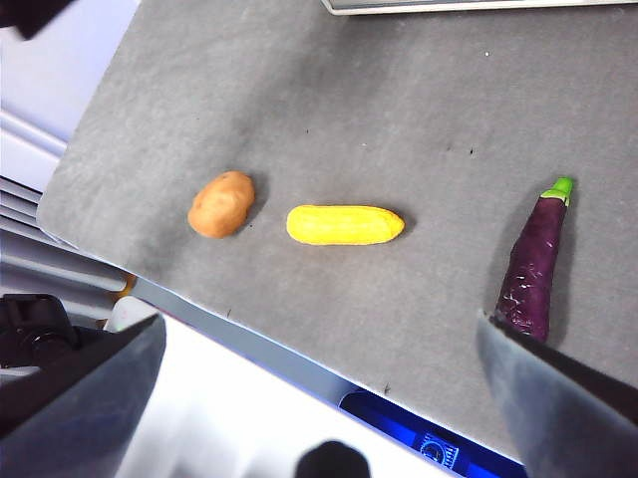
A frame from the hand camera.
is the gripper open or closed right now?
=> the gripper is open, with its fingers spread wide apart.
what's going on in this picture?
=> a robot gripper is over a grey surface with a potato-like item, a yellow corn-like item and a purple eggplant lying on it.
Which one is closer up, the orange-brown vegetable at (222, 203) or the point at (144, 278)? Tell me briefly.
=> Looks like the orange-brown vegetable at (222, 203).
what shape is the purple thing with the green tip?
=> long and slender
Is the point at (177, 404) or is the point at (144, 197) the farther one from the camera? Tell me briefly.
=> The point at (144, 197), by depth.
